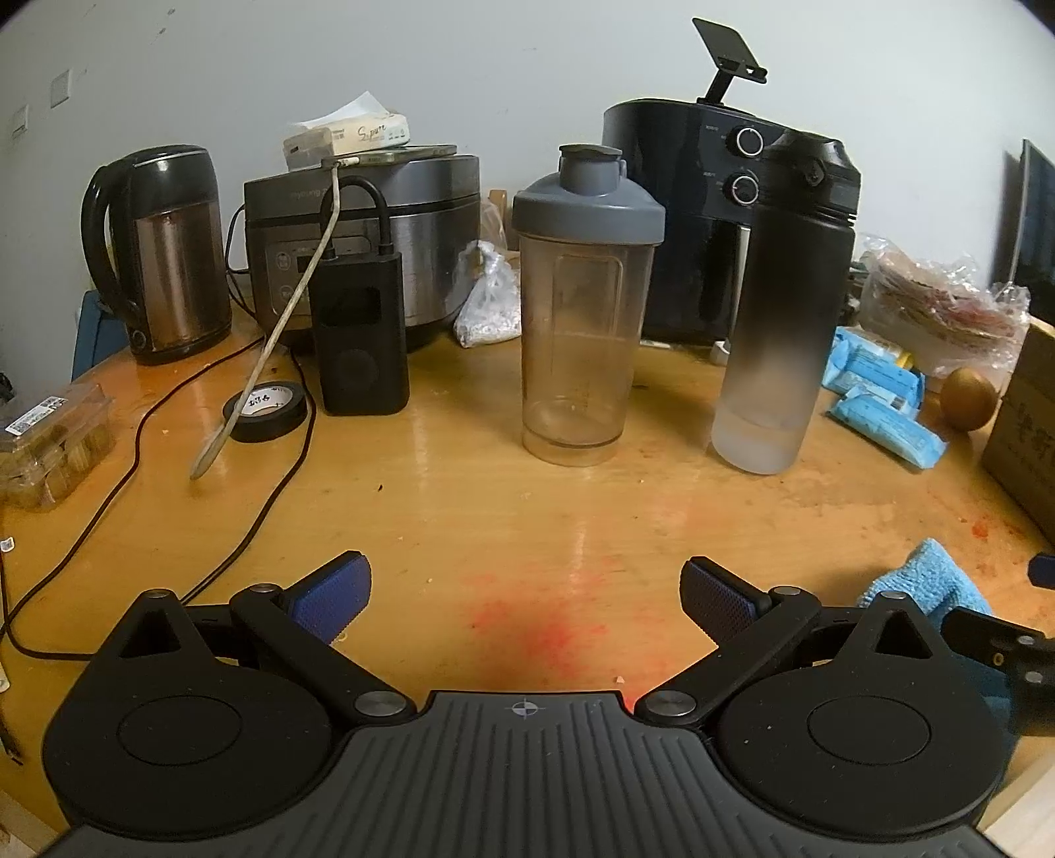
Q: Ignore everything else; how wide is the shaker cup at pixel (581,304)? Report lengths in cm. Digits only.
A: 7.9
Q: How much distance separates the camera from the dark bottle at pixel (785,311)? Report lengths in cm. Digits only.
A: 28.1
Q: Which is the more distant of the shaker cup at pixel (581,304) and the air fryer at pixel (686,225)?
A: air fryer
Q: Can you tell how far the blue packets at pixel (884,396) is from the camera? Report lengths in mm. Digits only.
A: 439
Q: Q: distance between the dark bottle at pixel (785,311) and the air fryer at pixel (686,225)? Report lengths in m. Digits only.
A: 0.260
